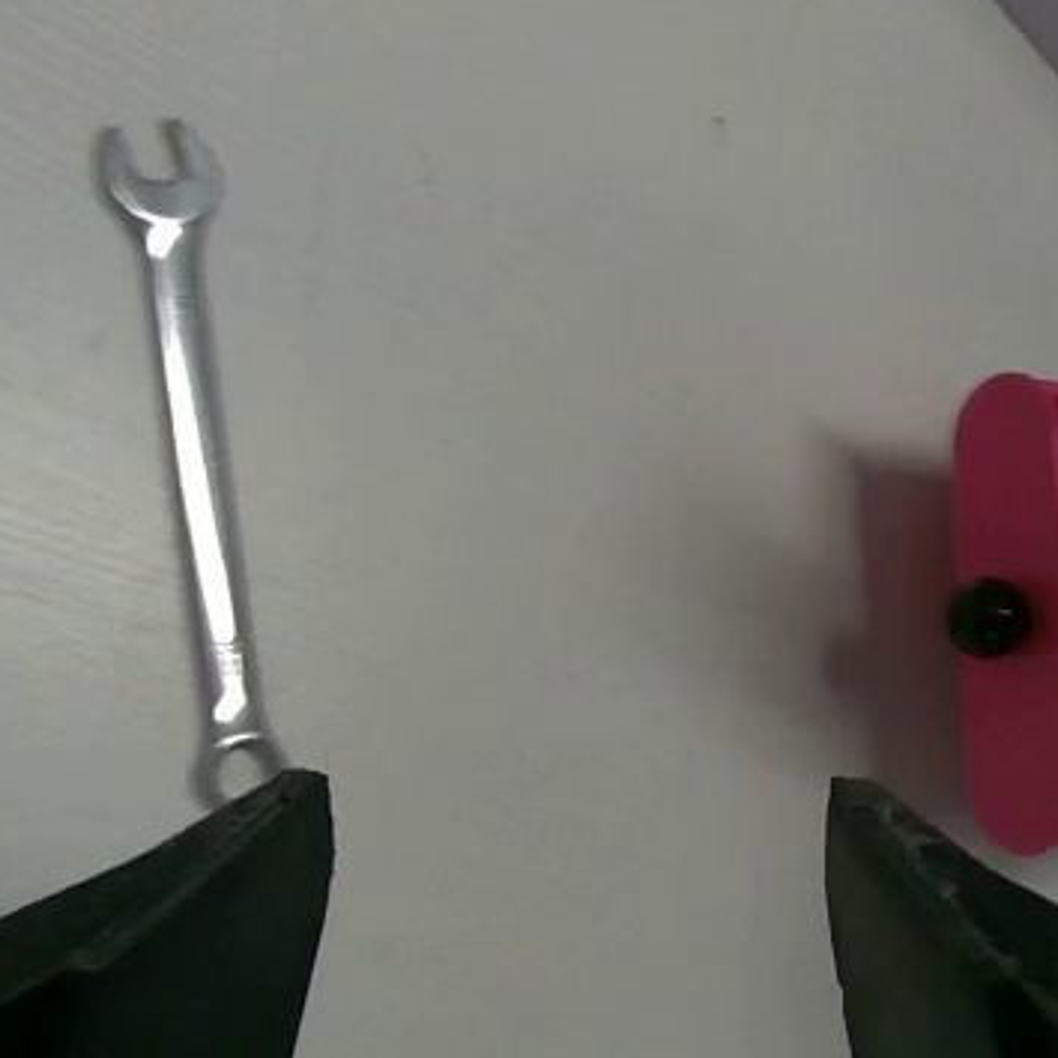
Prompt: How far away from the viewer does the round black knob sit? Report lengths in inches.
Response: The round black knob has a depth from the camera of 16.7 in.

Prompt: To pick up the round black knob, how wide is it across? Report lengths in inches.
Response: Width-wise, the round black knob comes in at 1.2 in.

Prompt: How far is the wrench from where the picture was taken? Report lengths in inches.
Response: Seen from the camera, the wrench lies at a depth of 12.4 in.

